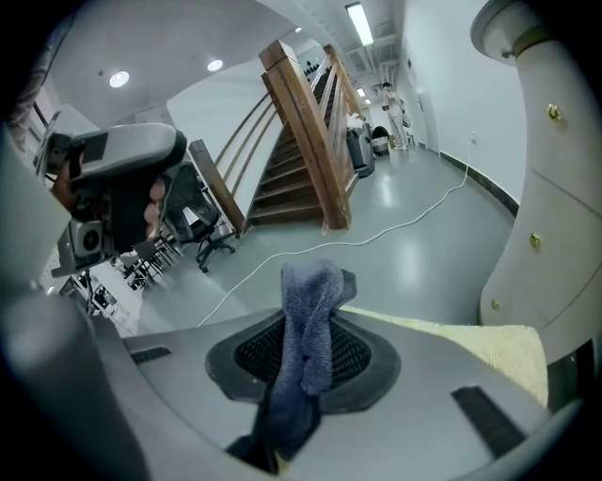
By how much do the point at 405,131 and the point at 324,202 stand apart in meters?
4.069

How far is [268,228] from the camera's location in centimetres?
161.7

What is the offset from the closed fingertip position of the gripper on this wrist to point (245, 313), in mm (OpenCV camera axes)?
(-333, 373, 631)

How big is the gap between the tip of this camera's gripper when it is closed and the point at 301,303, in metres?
0.019

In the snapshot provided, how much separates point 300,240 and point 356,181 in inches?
47.05

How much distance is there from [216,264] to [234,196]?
36.75 inches

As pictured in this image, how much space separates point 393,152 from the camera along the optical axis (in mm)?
2788

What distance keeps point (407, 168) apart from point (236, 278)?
2.424 m

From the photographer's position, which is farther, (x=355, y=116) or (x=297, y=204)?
(x=355, y=116)

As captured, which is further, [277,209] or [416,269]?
[277,209]

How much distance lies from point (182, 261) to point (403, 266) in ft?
9.946

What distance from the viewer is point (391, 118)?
2.586 m

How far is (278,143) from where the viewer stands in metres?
2.229

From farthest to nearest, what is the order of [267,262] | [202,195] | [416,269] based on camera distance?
1. [202,195]
2. [267,262]
3. [416,269]

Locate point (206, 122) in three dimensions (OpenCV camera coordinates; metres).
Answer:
(-1.328, -1.601, 1.389)

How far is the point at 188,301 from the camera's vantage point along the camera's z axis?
102.5cm

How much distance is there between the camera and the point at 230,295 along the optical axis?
0.903 metres

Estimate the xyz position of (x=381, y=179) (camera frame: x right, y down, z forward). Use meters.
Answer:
(0.971, -0.751, 1.585)

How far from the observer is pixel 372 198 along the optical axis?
1257 mm

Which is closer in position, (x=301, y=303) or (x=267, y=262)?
(x=301, y=303)

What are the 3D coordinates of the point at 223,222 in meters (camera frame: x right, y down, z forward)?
(-1.009, -0.221, 1.645)

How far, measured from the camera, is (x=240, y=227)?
5.924ft

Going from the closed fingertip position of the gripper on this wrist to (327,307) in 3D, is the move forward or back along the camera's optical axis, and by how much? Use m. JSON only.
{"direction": "back", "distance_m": 0.018}

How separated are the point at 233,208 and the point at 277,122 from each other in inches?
82.34

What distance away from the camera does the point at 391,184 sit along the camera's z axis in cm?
136.8

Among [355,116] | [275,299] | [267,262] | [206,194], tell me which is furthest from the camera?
[355,116]

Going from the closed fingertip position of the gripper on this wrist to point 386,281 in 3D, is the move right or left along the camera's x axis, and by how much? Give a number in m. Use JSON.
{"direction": "right", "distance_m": 0.376}
